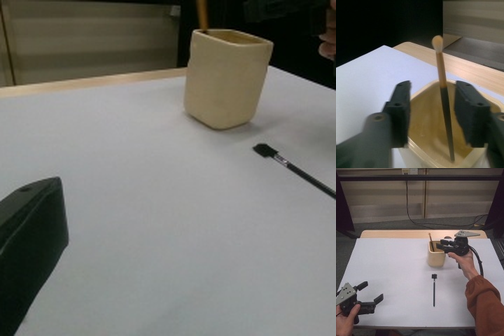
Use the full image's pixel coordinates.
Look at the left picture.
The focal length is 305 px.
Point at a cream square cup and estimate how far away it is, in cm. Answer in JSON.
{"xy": [227, 77], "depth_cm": 35.4}
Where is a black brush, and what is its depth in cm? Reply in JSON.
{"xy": [303, 171], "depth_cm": 34.2}
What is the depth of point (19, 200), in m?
0.07
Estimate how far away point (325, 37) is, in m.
0.35
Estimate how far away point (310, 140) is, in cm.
41.1
